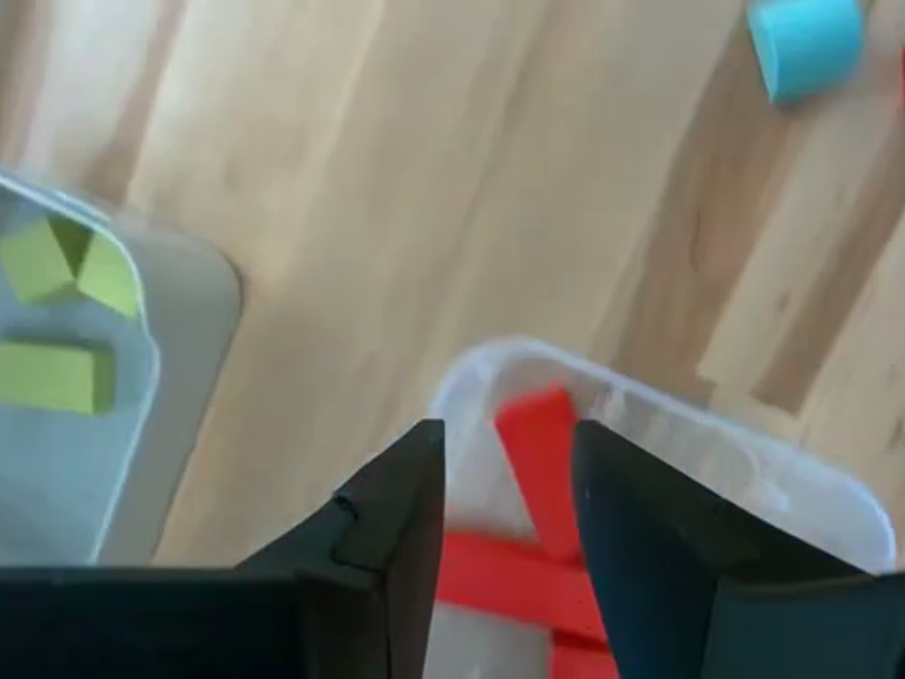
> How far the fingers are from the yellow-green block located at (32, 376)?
roughly 0.270 m
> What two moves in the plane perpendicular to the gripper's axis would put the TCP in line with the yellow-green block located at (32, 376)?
0.209 m left, 0.054 m down
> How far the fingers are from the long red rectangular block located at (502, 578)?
roughly 0.163 m
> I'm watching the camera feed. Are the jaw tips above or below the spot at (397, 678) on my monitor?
above
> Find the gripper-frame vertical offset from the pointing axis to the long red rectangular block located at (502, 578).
0.122 m down
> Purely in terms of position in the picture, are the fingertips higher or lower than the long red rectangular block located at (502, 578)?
higher
